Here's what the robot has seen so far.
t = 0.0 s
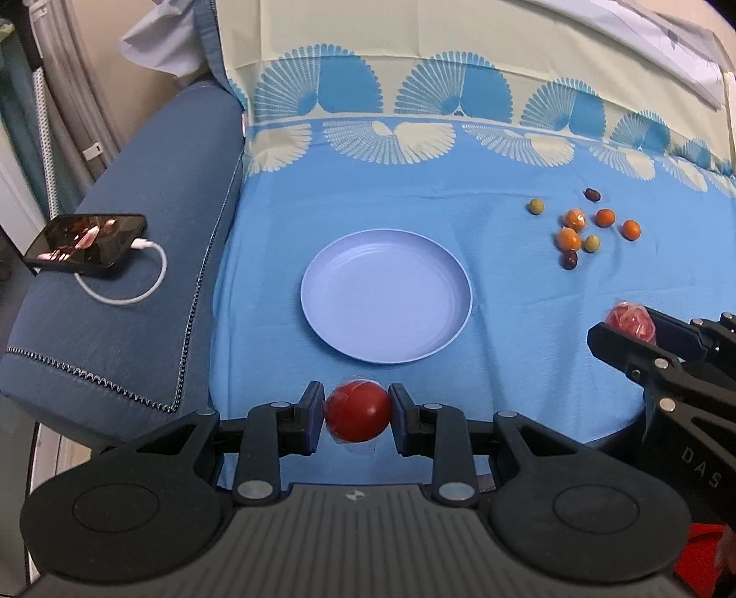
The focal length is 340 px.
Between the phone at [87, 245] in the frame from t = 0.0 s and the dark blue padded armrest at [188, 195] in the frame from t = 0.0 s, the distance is 159 mm.
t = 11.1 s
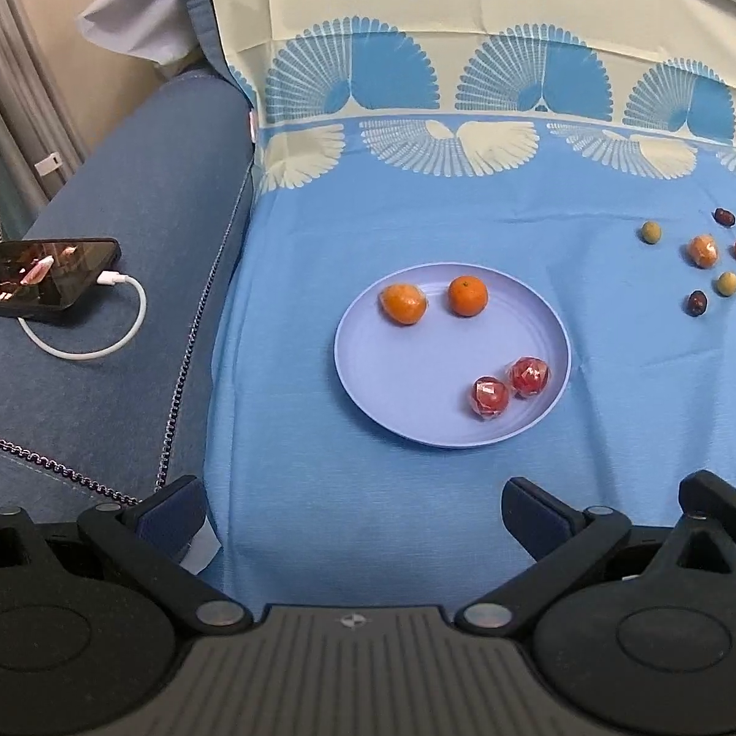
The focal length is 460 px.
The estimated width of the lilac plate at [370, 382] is 199 mm.
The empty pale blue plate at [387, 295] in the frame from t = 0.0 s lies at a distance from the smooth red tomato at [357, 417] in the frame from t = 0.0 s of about 292 mm.
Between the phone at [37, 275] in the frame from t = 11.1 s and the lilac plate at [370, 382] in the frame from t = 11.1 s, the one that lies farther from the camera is the lilac plate.
